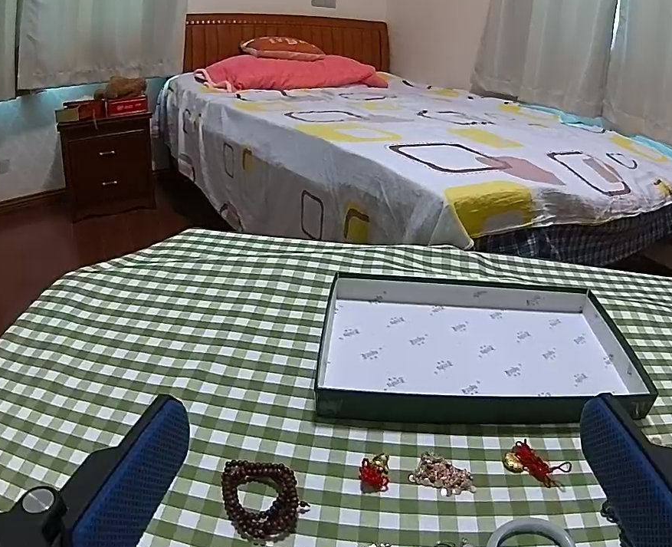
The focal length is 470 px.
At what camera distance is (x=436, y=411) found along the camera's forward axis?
38.9 cm

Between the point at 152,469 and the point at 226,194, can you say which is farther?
the point at 226,194

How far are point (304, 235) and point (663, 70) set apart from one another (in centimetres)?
153.5

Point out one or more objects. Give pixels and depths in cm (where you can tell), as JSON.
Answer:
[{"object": "shallow dark-green tray", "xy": [480, 409], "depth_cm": 38.4}, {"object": "brown bead bracelet", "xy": [260, 498]}, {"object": "red charm", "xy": [374, 471], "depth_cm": 33.8}, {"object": "tabletop", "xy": [154, 354], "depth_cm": 46.7}]

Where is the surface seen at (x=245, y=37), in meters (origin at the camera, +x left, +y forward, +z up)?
(0.538, 2.406, 1.323)

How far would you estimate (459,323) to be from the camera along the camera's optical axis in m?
0.537

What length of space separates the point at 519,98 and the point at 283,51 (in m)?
1.205

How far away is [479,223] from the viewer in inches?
31.25

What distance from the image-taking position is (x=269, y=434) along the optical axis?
383 mm

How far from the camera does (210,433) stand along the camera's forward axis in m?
0.379

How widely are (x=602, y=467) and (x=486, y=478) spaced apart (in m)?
0.283

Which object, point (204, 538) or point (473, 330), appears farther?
point (473, 330)

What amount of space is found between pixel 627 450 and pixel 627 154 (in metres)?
1.666

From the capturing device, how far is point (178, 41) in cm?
215.5

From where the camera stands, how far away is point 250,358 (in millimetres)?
471

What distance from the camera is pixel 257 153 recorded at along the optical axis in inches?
51.74

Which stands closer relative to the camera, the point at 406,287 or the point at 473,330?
the point at 473,330

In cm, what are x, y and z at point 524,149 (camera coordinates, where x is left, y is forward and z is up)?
(-51.0, 118.7, 33.9)
